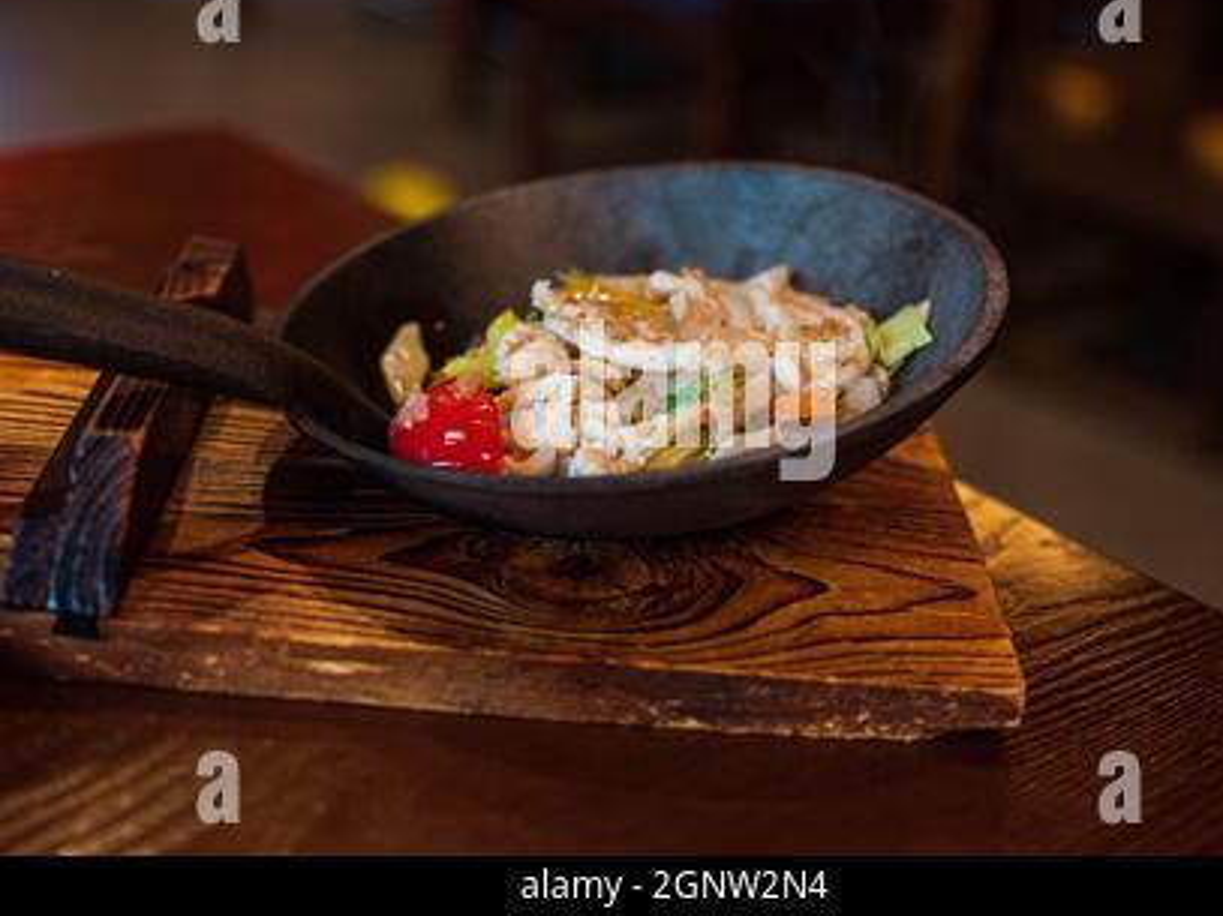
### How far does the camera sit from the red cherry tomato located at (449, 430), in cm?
The red cherry tomato located at (449, 430) sits about 67.2 centimetres away.

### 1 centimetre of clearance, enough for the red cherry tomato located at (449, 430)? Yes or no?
No

